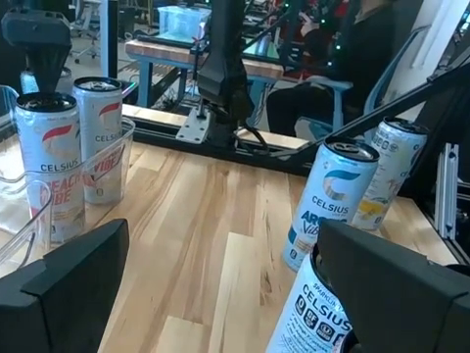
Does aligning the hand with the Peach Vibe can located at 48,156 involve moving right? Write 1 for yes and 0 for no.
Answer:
0
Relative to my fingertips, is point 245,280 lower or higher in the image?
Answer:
In the image, point 245,280 appears lower than the fingertips.
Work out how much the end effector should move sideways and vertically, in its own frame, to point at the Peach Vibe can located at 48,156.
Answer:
To center the Peach Vibe can located at 48,156 on the tool axis, the gripper moves 6.0in left and 1.0in down.
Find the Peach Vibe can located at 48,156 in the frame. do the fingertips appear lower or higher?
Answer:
The fingertips are lower in the frame.
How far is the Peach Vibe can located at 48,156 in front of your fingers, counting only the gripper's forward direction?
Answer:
Projected onto the approach axis, the distance from the fingertips to the Peach Vibe can located at 48,156 comes to 7.4in.
